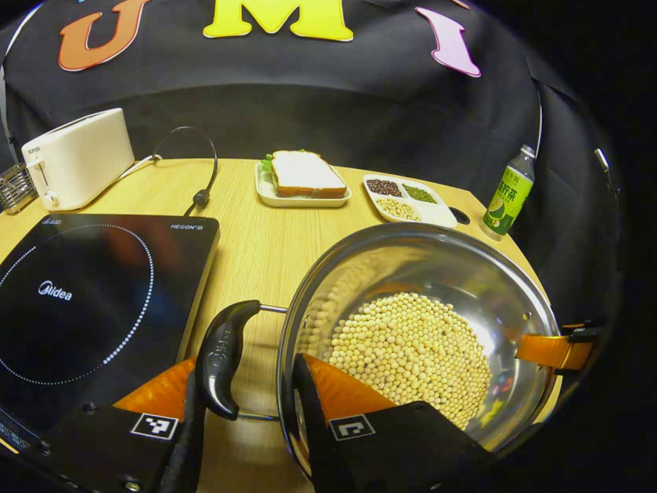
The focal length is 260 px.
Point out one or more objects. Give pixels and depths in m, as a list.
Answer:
- pot (417, 334): 0.212 m
- induction cooktop (84, 310): 0.112 m
- table (256, 256): 0.263 m
- black handle (226, 358): 0.108 m

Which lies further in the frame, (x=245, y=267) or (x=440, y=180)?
(x=440, y=180)

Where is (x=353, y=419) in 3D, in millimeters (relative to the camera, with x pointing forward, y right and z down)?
(72, 15, 71)

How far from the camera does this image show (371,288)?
0.232 m

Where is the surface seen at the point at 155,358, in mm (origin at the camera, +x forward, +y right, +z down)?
(113, -102, 82)

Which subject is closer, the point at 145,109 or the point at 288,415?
the point at 288,415

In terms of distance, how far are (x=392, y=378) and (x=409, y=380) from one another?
0.017 metres

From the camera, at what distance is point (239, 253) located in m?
0.261

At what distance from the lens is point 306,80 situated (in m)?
0.443

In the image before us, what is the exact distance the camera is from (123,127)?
31.6cm

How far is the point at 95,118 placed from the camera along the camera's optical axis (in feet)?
0.733

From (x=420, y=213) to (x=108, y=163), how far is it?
545mm

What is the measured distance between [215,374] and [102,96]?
2.333ft

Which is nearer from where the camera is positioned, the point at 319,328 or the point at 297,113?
the point at 319,328

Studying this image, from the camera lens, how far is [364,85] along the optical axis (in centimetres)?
46.9

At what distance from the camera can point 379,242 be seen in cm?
21.0

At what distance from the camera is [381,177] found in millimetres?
456
